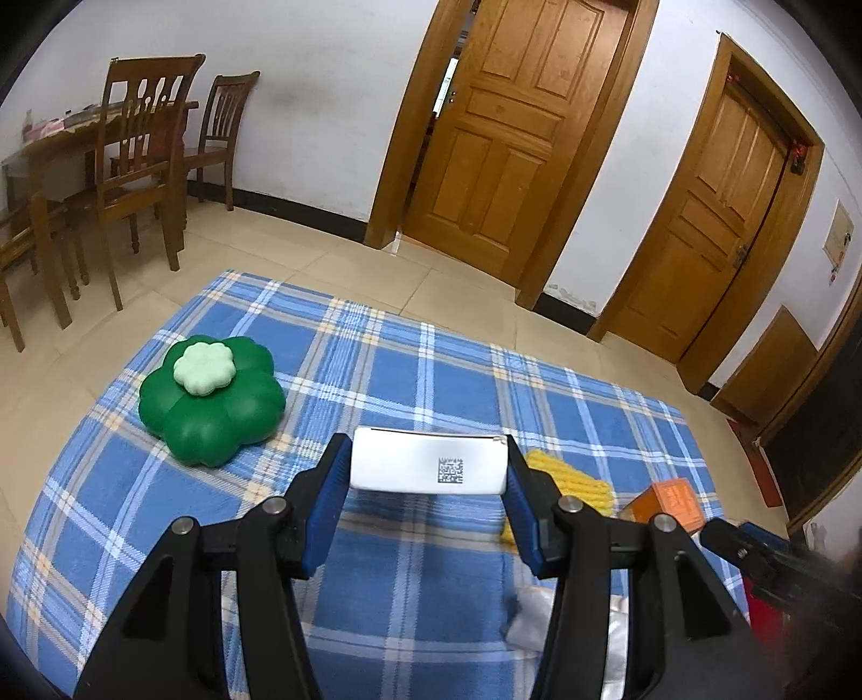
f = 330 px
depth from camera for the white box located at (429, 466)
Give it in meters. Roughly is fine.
0.10 meters, roughly.
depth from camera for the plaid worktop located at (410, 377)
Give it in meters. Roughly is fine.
0.25 meters, roughly.
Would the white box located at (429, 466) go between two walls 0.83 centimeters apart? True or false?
False.
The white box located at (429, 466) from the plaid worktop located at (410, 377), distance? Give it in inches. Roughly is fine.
Somewhere around 6 inches.
